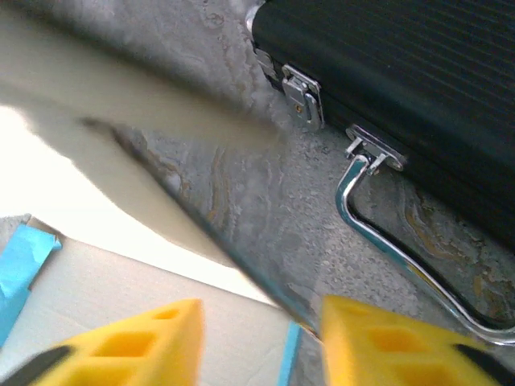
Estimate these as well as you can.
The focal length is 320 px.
Is the list [the metal latch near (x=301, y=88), the metal handle] already sorted by image x from smallest to largest, with x growing rightward?
1: yes 2: no
-> 1: yes
If the camera were pointing due south, would the metal latch be west or east of the metal handle?
1: east 2: west
-> 1: east
